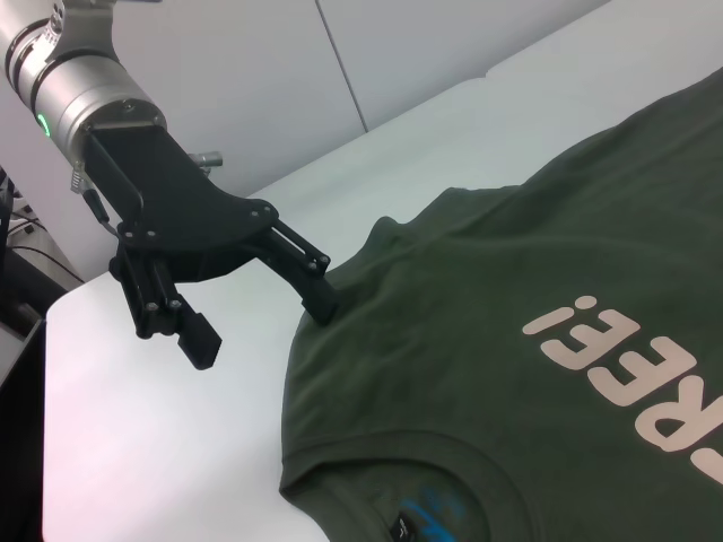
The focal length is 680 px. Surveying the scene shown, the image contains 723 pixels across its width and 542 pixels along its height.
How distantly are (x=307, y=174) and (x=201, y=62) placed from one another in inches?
6.79

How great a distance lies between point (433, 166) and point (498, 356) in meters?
0.314

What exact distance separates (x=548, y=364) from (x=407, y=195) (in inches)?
11.65

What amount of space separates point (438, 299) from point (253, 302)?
0.635 feet

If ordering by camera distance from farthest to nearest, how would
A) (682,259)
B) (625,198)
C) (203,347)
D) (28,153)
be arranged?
(28,153), (625,198), (682,259), (203,347)

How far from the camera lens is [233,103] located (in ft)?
2.667

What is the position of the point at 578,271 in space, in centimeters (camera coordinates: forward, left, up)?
(47.3, -14.5, 0.1)

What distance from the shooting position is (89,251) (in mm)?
815

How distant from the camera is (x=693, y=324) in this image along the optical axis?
1.309ft

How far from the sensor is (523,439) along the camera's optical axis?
1.240 feet

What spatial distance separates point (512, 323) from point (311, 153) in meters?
0.488

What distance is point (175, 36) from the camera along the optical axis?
75.7cm

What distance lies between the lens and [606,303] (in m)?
0.441

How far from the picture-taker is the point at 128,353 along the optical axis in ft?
2.049

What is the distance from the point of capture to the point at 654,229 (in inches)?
18.91

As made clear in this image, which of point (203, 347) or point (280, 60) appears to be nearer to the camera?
point (203, 347)

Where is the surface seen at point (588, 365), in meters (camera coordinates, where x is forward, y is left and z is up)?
(0.405, -0.129, -0.054)

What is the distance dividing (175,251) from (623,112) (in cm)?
46.5

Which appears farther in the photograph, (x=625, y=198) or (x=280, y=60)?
(x=280, y=60)

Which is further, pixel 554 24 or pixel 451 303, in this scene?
pixel 554 24

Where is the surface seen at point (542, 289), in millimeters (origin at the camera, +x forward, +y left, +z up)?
(471, -120, -11)

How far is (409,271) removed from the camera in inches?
21.28

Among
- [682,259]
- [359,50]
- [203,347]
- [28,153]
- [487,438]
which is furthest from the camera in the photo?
[359,50]
